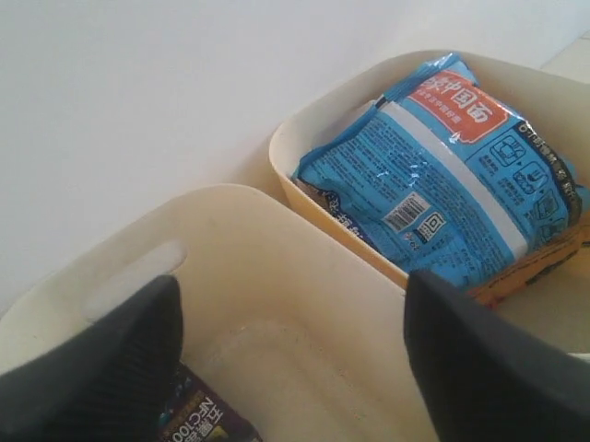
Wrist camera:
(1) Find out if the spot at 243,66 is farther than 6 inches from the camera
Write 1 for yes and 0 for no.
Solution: 1
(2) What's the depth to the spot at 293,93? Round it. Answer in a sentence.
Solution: It's roughly 13 inches from the lens.
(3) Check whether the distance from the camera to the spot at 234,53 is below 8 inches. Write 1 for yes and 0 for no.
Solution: 0
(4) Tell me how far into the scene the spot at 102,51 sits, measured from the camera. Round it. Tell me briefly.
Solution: Maybe 9 inches.
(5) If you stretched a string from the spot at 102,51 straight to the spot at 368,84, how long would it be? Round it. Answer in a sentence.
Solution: My estimate is 8 inches.
